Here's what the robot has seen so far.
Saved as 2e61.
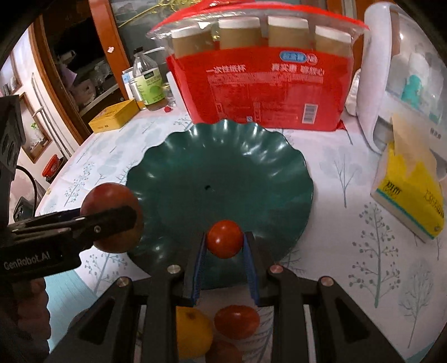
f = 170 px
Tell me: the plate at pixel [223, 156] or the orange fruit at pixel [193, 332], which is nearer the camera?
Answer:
the orange fruit
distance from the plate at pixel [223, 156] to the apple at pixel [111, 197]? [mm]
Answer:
approximately 163 millimetres
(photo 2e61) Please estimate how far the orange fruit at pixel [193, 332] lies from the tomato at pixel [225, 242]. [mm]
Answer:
approximately 71 millimetres
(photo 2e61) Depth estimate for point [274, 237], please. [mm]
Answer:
approximately 150 millimetres
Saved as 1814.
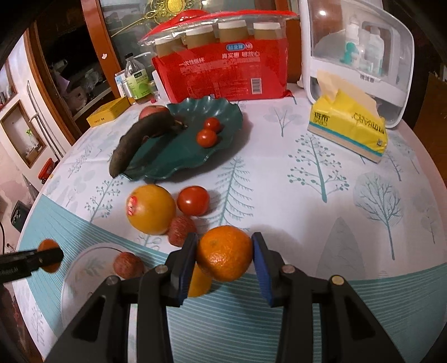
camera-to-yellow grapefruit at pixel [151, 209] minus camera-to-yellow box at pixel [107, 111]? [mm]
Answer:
approximately -292 millimetres
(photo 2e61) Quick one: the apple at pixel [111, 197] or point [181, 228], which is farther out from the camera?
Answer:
point [181, 228]
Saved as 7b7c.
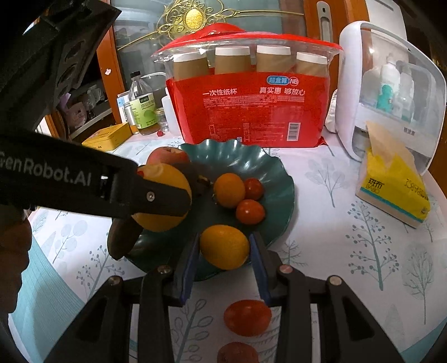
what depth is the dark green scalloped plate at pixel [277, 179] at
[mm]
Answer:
approximately 221 millimetres
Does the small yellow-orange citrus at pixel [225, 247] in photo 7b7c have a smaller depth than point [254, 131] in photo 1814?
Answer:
yes
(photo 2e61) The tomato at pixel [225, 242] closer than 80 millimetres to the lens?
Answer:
no
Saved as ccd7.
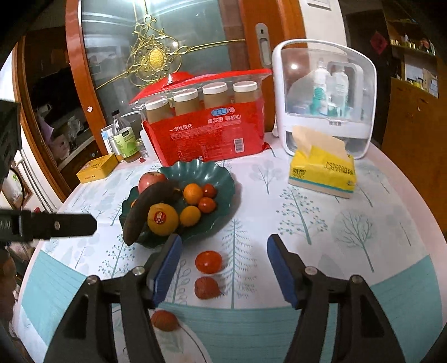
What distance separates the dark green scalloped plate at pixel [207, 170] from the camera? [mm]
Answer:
approximately 388 millimetres
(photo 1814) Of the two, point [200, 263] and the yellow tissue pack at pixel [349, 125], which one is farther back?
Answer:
the yellow tissue pack at pixel [349, 125]
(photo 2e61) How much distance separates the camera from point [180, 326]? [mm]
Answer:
approximately 88 millimetres
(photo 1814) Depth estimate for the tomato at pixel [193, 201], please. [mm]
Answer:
approximately 172 millimetres
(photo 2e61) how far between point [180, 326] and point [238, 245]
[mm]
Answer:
approximately 73 millimetres
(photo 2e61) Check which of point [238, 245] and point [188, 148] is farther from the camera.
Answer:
point [188, 148]
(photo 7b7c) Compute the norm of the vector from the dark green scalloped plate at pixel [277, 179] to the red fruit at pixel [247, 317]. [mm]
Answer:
approximately 172 millimetres
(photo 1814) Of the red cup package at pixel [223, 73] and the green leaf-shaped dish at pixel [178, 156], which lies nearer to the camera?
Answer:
the green leaf-shaped dish
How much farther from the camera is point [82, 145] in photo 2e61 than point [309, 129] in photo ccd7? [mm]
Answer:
117 millimetres
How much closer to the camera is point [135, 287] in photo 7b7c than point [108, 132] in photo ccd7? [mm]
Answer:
485 millimetres
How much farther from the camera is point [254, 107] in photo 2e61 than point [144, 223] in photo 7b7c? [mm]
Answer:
126 millimetres
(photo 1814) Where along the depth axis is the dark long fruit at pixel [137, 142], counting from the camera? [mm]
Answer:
approximately 224 millimetres
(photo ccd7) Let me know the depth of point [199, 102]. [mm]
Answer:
approximately 334 millimetres
